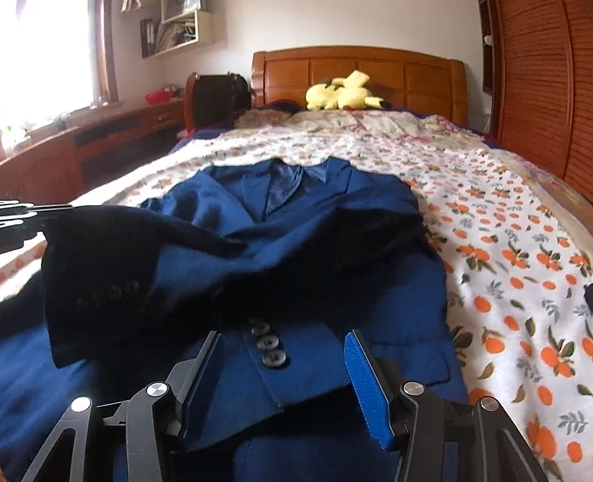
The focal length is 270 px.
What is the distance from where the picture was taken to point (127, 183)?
0.678 meters

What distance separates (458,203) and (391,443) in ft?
1.601

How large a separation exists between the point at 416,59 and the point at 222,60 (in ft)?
4.761

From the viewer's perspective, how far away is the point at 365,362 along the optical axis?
0.298 ft

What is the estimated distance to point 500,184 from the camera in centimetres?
50.3

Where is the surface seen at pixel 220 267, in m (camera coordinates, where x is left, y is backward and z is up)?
(0.056, -0.196, -0.019)

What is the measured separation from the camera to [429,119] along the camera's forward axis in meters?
1.336

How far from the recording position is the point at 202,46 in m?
1.711

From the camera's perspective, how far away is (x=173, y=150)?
3.703 ft

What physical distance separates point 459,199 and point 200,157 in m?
0.663

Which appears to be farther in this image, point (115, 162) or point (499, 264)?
point (115, 162)

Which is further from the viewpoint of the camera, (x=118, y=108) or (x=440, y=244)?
(x=118, y=108)

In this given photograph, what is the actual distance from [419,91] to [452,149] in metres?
0.898

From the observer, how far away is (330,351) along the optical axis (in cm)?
15.4

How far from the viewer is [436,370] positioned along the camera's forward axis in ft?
0.465

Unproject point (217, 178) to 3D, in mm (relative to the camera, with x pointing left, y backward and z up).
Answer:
(165, -549, 135)

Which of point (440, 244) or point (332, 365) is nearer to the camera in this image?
point (332, 365)
